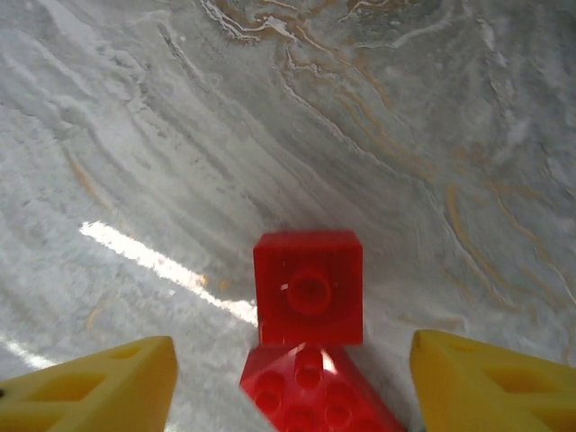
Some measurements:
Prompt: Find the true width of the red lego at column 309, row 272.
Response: 3.1 centimeters

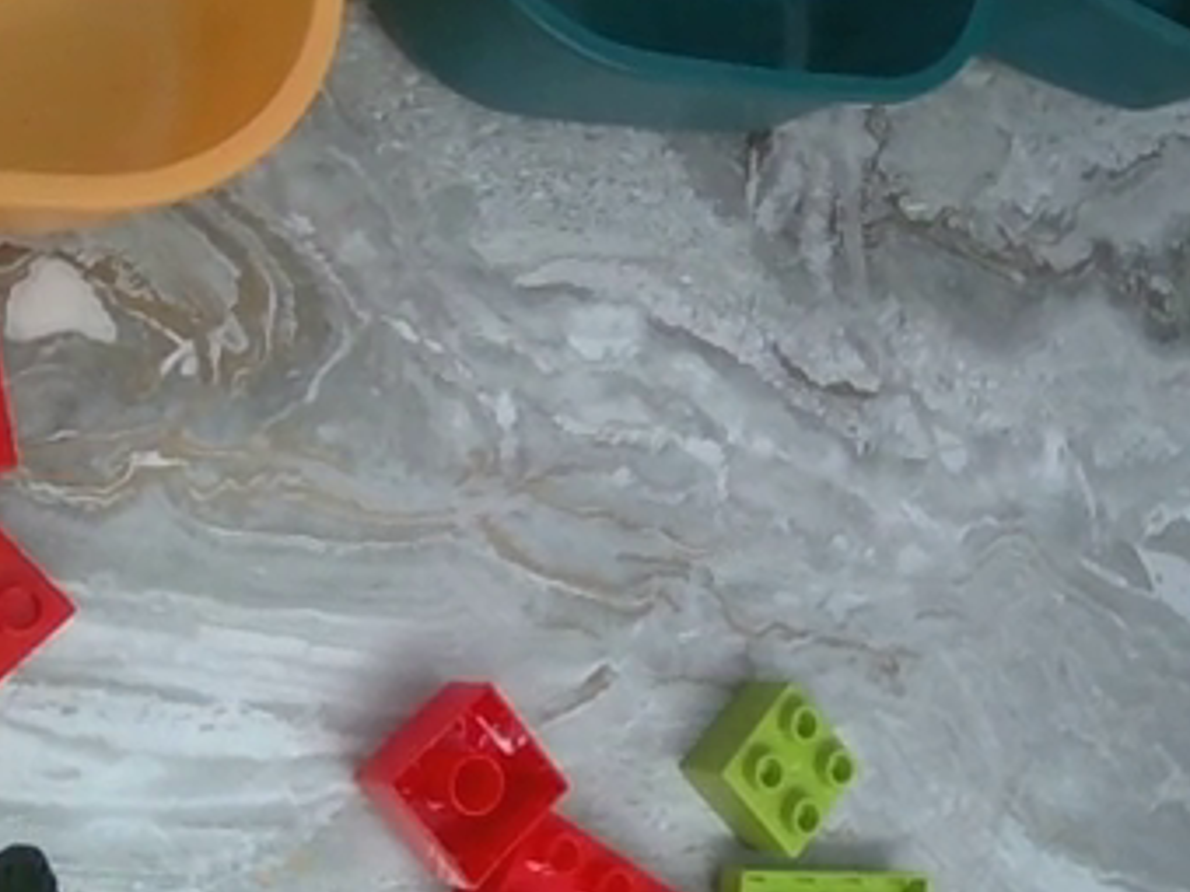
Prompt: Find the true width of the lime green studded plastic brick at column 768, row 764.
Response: 3.6 centimeters

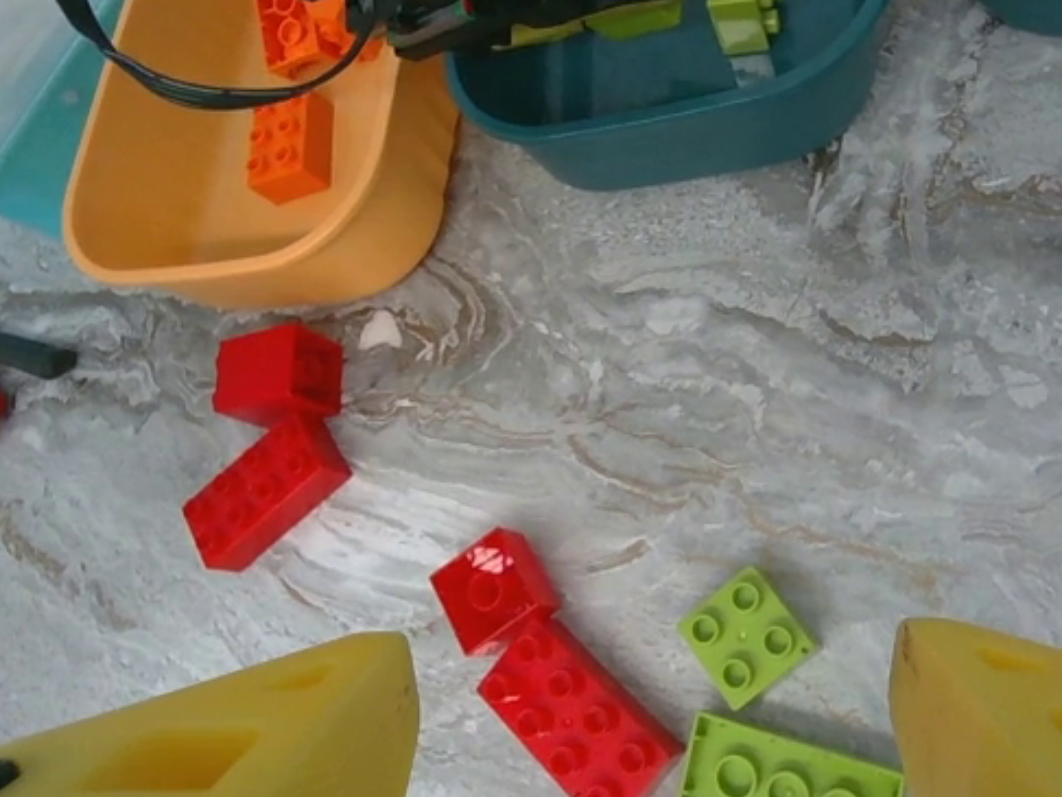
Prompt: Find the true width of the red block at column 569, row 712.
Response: 3.4 centimeters

